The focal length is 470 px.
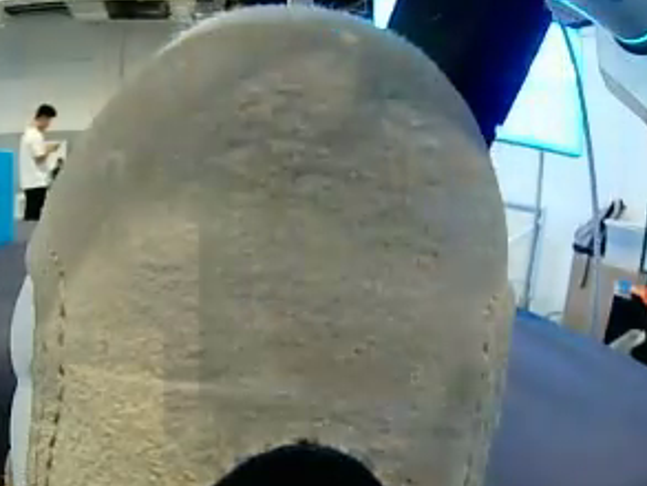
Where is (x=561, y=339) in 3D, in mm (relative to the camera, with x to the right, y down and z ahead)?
(224, 79, 386)

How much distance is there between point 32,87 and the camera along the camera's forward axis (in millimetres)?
5409

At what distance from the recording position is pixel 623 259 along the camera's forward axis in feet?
8.319

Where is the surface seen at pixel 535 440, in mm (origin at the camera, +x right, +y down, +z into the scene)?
(109, 91, 200)

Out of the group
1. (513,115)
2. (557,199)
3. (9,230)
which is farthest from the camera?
(557,199)

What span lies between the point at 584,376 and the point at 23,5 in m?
7.705

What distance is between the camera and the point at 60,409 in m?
0.045

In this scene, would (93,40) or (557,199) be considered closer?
(557,199)

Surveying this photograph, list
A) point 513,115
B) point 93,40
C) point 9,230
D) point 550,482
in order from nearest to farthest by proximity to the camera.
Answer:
1. point 550,482
2. point 9,230
3. point 513,115
4. point 93,40

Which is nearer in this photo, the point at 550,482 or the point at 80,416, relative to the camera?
the point at 80,416

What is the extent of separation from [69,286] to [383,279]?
0.036 meters

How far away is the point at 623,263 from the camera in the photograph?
252.0 centimetres

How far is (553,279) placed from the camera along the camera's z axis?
3.157 meters

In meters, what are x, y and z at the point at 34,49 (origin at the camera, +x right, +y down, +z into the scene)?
(-3.915, -2.947, 5.351)

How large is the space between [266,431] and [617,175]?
11.086 feet

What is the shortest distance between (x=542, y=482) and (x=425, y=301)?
0.162 meters

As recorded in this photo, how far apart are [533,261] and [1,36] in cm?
703.5

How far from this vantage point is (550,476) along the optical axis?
16.8 centimetres

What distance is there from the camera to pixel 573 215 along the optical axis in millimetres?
3000

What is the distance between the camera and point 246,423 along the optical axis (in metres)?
0.047

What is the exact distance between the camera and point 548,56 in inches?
73.15

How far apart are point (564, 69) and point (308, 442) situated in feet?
7.486

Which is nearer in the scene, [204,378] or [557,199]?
[204,378]
